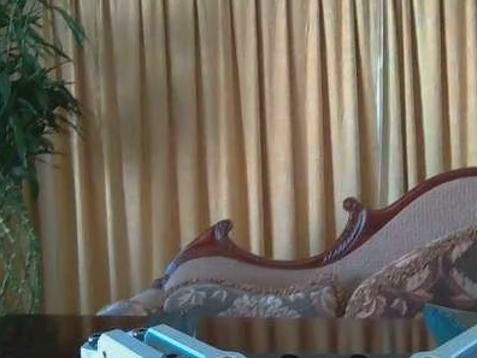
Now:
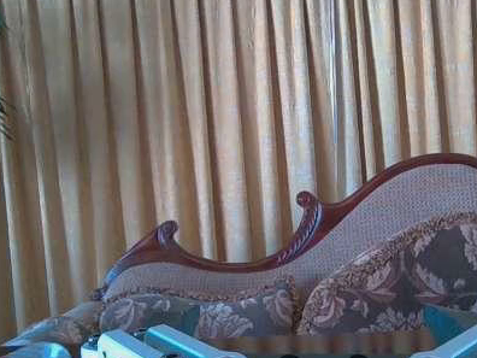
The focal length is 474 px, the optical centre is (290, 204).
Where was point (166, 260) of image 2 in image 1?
[222, 255]
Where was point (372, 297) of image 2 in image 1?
[411, 297]
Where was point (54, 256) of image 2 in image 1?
[116, 246]
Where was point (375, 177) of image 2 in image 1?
[416, 187]
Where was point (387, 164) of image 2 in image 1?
[428, 175]
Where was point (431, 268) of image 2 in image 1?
[467, 273]
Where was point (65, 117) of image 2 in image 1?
[131, 121]
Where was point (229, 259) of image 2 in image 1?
[276, 257]
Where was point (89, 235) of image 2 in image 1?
[148, 229]
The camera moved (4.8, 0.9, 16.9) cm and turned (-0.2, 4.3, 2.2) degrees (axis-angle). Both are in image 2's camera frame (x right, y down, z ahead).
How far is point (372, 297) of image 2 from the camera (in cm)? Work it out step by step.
In image 1: (411, 297)
Lens distortion: small
Corrected for the turn = (411, 297) rotated by (0.2, -4.3, -2.2) degrees = (377, 290)
Shift in y = 290 - 297 = -7 px, too small to triangulate
Depth by eye ~ 153.1 cm
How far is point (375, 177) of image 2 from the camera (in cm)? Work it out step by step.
In image 1: (416, 187)
Lens distortion: small
Corrected for the turn = (416, 187) rotated by (0.2, -4.3, -2.2) degrees = (378, 182)
Shift in y = 182 - 177 = 5 px, too small to triangulate
Depth by eye ~ 184.1 cm
